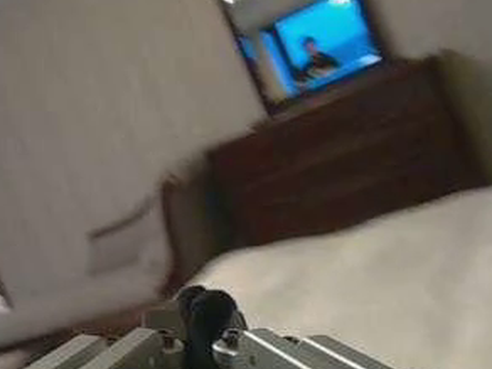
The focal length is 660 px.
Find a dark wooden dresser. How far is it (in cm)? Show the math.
Pixel: (376, 147)
Opposite edges: (223, 194), (457, 116)
Size in the image = sqrt((457 - 223)**2 + (194 - 116)**2) = 247 px
Physical size ~ 109.8 cm
Distance = focal length * physical size / size in the image = 660 * 109.8 / 247 = 293.4 cm
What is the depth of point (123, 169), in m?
4.001
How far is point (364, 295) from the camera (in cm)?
102.3
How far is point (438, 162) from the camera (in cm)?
274.3
